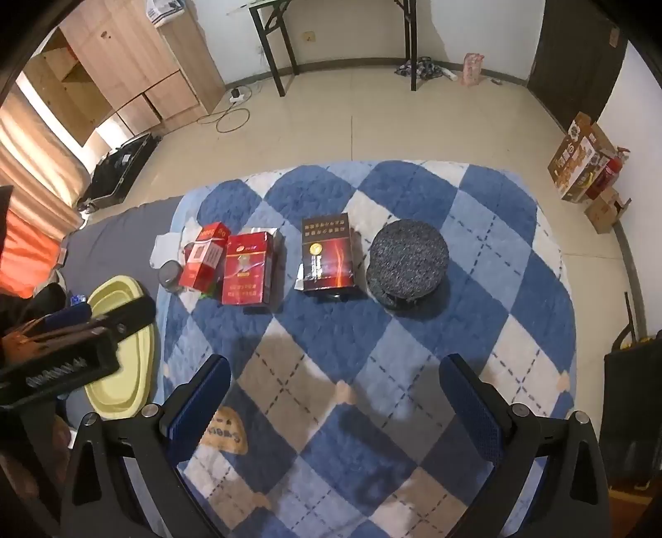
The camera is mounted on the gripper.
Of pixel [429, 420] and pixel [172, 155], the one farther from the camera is pixel [172, 155].
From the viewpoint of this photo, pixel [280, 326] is 35.6 cm away.
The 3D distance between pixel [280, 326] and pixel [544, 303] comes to 38.8 cm.
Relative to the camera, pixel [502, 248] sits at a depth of 31.2 cm.
